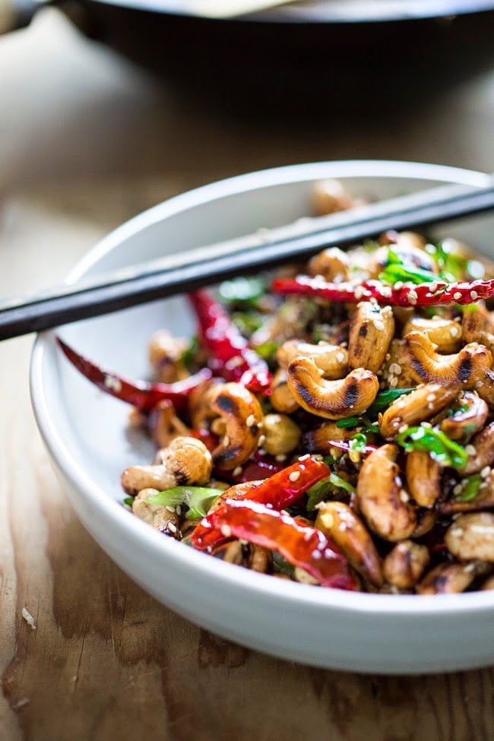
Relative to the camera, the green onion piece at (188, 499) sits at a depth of 350 mm.
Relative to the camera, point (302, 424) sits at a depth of 373 mm.
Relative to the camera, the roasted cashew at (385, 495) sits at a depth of 310 mm.
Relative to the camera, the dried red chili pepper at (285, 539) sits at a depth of 314 mm.
